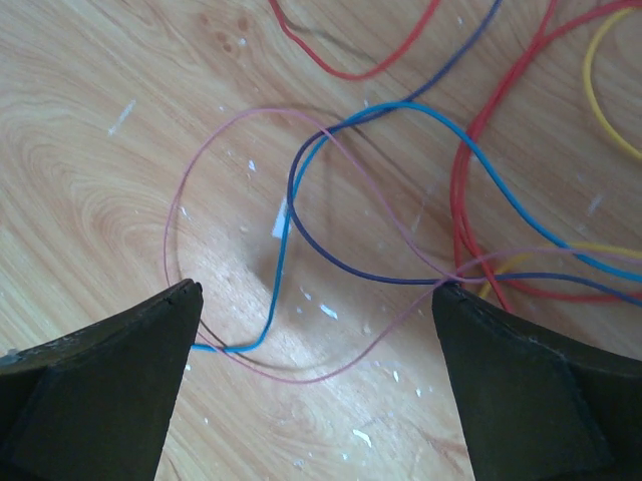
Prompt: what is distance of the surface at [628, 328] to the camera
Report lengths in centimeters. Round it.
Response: 14 cm

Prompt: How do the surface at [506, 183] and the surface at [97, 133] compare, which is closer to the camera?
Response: The surface at [506, 183]

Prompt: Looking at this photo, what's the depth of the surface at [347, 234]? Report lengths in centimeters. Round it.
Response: 16 cm

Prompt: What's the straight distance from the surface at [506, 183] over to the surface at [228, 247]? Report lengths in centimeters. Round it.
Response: 12 cm

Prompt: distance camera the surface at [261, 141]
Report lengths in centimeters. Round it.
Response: 16 cm

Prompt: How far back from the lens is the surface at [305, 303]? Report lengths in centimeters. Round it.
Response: 17 cm

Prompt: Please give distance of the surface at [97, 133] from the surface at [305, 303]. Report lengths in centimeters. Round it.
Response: 13 cm

